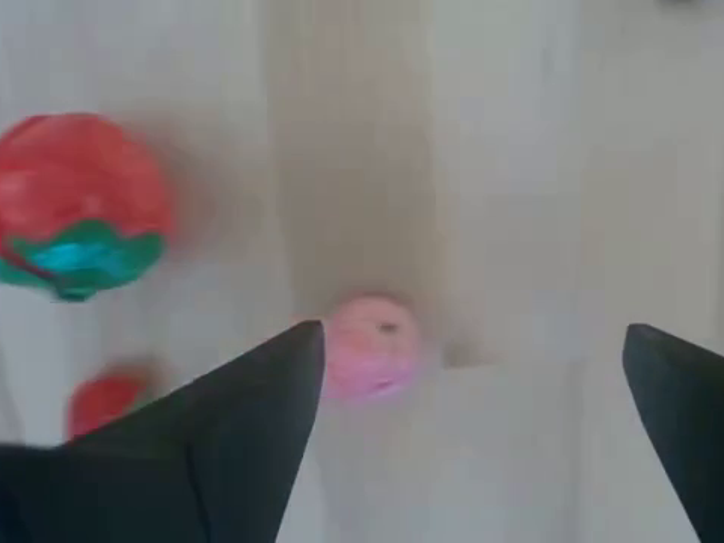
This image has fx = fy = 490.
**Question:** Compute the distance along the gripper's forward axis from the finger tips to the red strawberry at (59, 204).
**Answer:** 1.4 centimetres

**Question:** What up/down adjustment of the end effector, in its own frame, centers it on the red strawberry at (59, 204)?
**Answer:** Up 3.1 centimetres

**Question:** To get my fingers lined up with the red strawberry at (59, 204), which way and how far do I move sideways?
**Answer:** Left 9.7 centimetres

